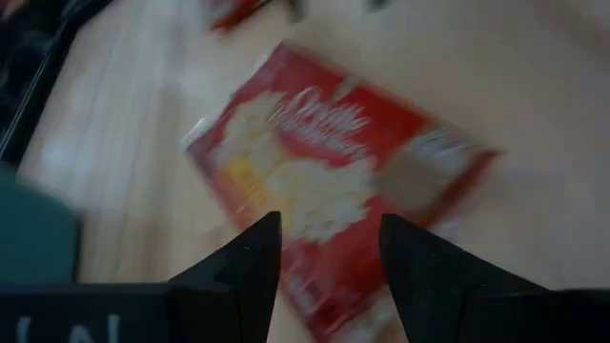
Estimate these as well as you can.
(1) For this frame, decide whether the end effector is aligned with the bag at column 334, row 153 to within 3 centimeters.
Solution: yes
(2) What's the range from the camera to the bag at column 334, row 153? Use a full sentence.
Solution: Measured from the camera, the bag at column 334, row 153 is 14.5 centimeters away.
